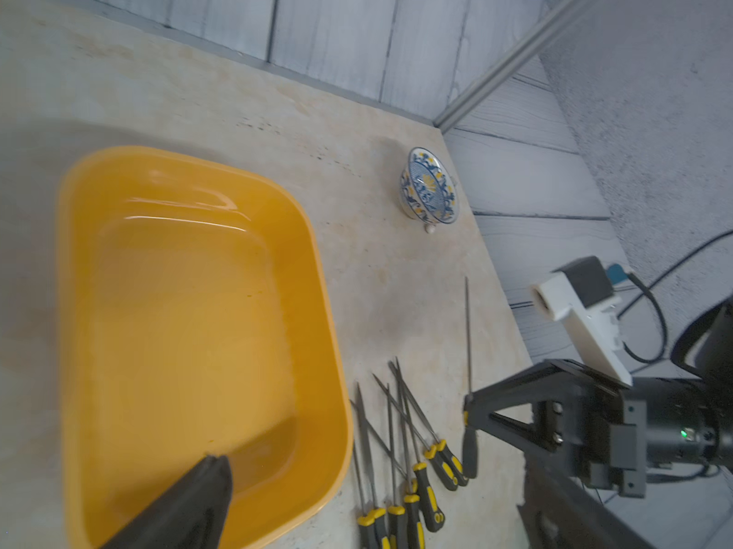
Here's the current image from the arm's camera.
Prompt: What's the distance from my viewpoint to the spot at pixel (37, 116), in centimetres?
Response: Approximately 23 cm.

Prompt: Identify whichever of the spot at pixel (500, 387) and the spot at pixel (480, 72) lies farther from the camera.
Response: The spot at pixel (480, 72).

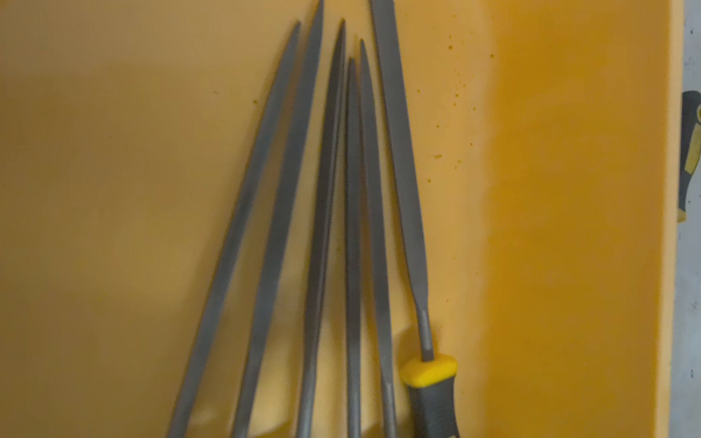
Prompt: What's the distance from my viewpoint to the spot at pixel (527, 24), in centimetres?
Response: Approximately 13 cm.

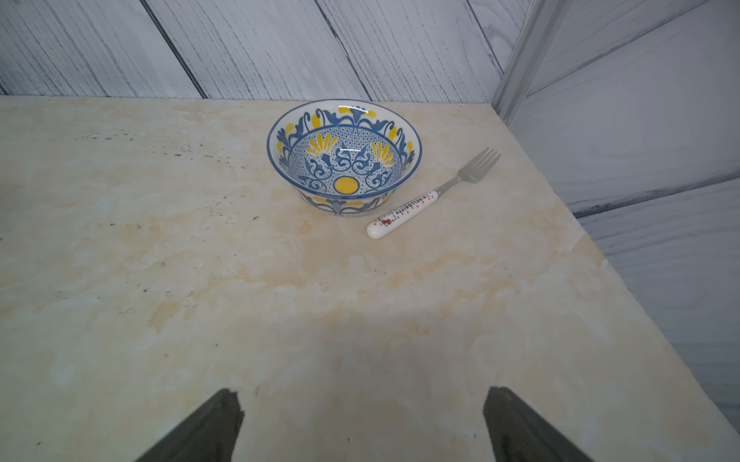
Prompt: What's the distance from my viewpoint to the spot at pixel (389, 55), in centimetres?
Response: Approximately 34 cm.

